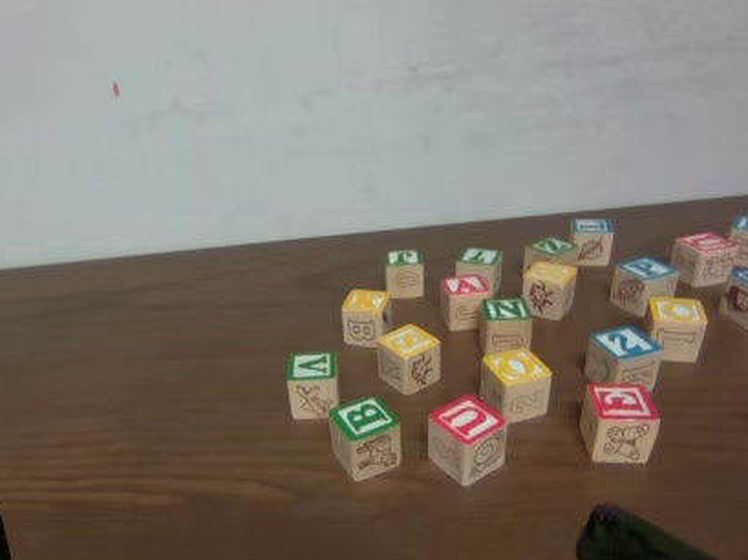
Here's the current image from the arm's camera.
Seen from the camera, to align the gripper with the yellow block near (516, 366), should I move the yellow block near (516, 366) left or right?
Left.
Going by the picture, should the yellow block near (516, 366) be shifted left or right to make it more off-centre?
Right.
